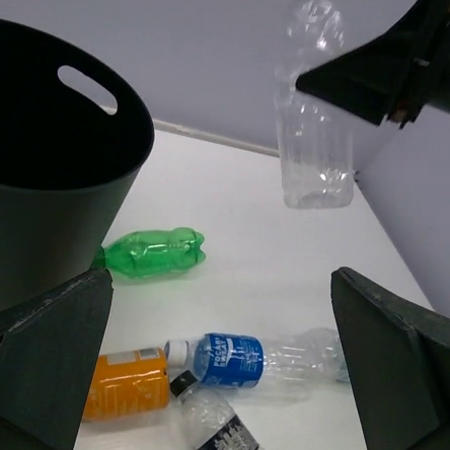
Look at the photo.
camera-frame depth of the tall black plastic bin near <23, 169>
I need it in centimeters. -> It's 42 cm away.
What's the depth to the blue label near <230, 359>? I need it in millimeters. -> The depth is 457 mm.
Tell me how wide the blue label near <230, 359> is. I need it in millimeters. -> About 80 mm across.
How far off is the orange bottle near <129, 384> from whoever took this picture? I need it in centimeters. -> Approximately 38 cm.
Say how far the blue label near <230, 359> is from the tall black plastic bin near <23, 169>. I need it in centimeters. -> I'd say 31 cm.
